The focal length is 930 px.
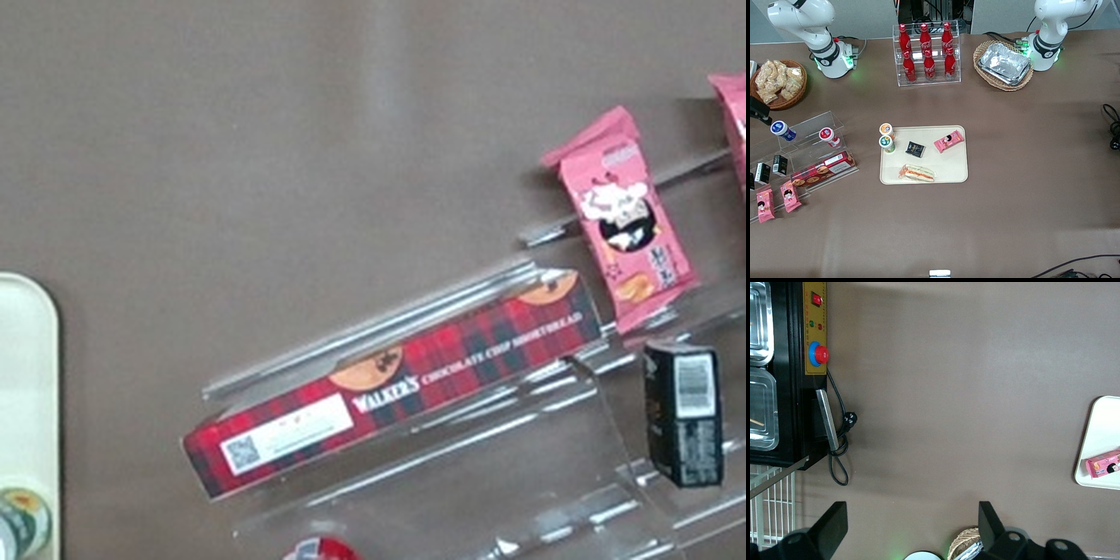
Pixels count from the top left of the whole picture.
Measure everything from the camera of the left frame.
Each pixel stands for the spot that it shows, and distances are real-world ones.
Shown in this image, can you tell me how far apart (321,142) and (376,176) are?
0.140ft

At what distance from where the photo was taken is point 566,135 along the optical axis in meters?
0.62

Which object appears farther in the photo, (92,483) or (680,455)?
(92,483)

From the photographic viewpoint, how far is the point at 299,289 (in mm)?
624

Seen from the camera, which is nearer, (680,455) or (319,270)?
(680,455)

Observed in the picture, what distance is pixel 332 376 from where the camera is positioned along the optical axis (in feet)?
1.68

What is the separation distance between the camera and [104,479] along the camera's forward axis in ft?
2.06

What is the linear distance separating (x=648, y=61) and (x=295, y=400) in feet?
1.06

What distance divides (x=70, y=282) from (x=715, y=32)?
0.46 m

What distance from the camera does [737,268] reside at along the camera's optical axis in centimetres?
60.9

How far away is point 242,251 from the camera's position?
625mm

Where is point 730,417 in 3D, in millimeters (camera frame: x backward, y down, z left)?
(-607, 92, -239)

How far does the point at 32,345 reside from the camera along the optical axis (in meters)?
0.63

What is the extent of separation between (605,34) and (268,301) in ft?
0.92

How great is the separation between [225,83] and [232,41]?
27 millimetres

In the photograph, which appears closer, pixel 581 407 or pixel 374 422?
pixel 374 422

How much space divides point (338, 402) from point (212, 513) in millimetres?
172

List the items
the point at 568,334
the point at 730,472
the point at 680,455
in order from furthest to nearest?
the point at 730,472 > the point at 568,334 > the point at 680,455

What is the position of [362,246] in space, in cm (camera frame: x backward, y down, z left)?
(-62.2, -2.1, 0.7)

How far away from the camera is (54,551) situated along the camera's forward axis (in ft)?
2.04

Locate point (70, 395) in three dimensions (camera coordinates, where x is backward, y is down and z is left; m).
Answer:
(-0.629, 0.079, 0.205)

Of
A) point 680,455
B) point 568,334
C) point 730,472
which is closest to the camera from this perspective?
point 680,455

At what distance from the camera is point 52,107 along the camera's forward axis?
63.1 centimetres
